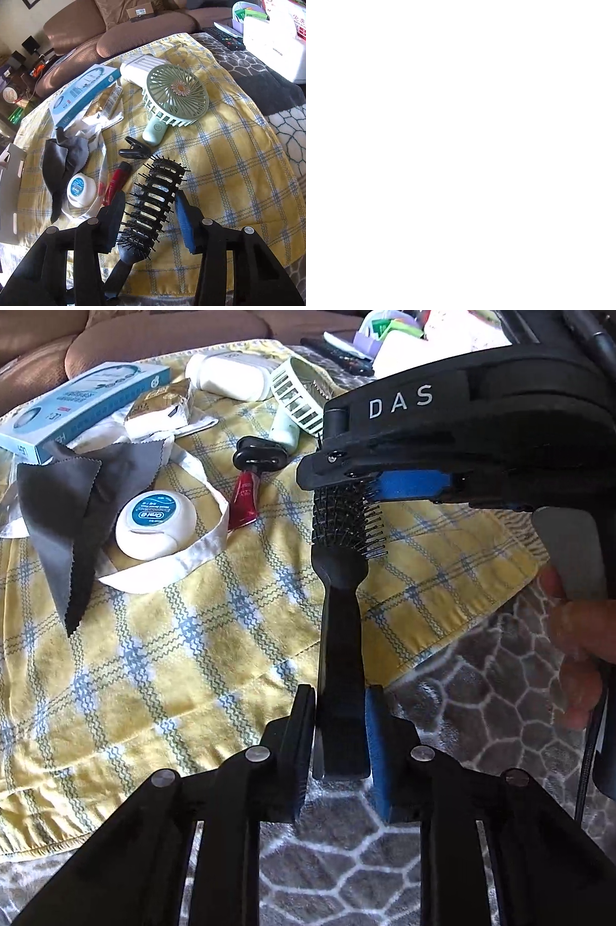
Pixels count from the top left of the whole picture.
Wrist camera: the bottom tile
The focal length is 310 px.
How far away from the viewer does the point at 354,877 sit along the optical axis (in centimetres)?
10.0

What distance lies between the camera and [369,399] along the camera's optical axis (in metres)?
0.073

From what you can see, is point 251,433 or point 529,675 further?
point 251,433

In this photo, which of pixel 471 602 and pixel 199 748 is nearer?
pixel 199 748

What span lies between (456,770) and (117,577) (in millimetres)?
157

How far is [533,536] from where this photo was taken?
25.1 centimetres

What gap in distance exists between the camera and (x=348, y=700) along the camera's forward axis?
12.1 cm

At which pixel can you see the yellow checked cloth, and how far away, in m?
(149, 656), 0.125 m

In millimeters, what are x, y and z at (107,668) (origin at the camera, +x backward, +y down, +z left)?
(-117, 22, 90)

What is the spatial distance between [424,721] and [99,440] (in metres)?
0.318

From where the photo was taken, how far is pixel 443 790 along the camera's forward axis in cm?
6.1

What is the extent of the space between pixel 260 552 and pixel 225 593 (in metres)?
0.033

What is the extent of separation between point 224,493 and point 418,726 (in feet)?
0.585

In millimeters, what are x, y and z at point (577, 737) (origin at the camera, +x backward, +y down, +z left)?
(-150, 90, -195)

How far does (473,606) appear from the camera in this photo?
0.180m

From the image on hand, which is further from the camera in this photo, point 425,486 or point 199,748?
point 425,486

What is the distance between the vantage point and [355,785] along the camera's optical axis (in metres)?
0.121

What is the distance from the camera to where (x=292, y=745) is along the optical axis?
86mm
